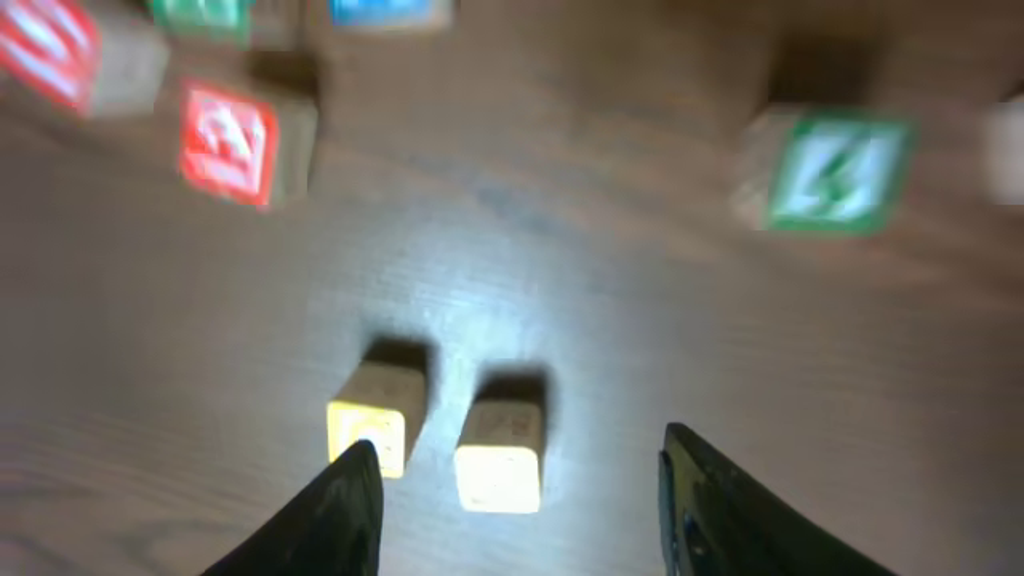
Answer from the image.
[request] Could a parallel gripper set to 2 centimeters close around the yellow cube located at (500, 466)?
(A) Yes
(B) No
[reply] B
[request] The yellow cube located at (500, 466) vs the red-faced cube located at (247, 128), which is nearer the lens?
(A) the red-faced cube
(B) the yellow cube
[reply] A
